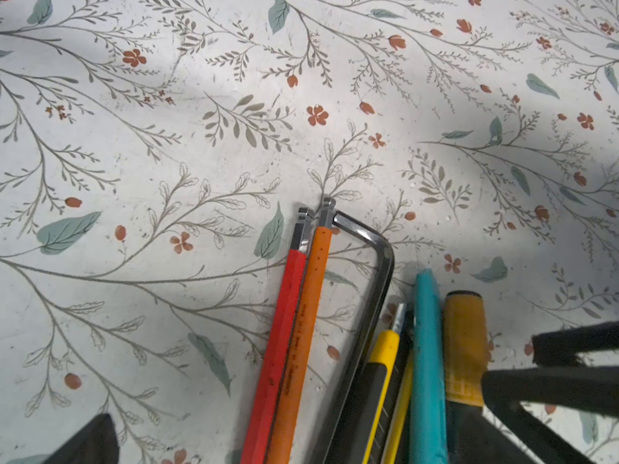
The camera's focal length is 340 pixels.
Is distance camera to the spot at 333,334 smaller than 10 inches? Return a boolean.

True

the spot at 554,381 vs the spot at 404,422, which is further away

The spot at 404,422 is the farther one.

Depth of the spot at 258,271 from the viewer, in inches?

Maybe 7.8 inches.

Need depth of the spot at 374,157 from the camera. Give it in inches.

Approximately 9.6 inches.

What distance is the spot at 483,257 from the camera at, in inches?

I'd say 9.3 inches.

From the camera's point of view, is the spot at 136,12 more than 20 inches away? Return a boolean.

False

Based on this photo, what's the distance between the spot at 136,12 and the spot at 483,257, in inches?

Approximately 11.3 inches.

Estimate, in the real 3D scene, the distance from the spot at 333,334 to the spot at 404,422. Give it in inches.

The distance is about 2.1 inches.

